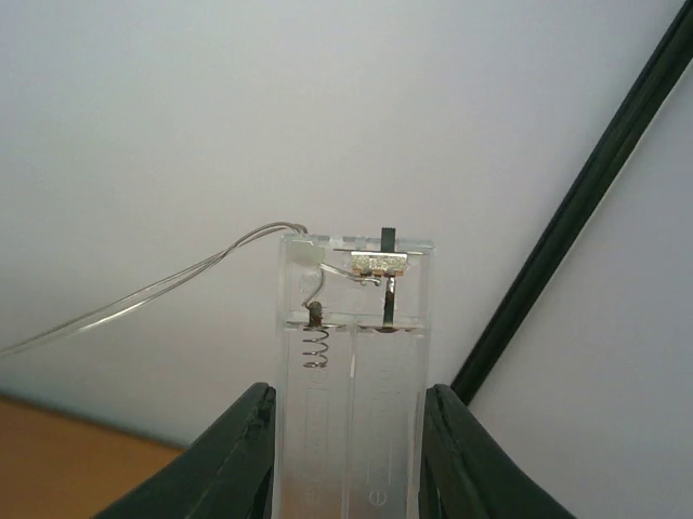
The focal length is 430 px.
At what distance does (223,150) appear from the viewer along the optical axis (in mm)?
524

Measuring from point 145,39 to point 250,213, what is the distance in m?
0.23

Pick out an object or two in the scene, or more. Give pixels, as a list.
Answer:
- clear battery box [352,357]

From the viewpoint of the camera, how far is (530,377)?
21.39 inches

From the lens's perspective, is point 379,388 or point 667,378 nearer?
point 379,388

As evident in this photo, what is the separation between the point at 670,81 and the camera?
1.620 feet

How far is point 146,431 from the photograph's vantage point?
2.176ft

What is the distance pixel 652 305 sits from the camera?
0.42 metres

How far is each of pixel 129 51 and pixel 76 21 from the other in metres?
0.06

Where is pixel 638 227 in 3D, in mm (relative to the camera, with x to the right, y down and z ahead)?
(325, -33, 466)

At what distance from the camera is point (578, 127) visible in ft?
1.76

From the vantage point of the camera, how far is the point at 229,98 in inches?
19.77

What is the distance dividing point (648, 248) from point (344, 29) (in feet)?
1.34

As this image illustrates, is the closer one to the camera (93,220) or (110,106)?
(110,106)

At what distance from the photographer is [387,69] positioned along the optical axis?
0.50 meters

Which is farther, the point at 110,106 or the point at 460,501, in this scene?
the point at 110,106

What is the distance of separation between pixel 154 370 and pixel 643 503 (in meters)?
0.63

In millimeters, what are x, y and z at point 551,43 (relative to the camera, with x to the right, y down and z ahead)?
(245, -255, 500)
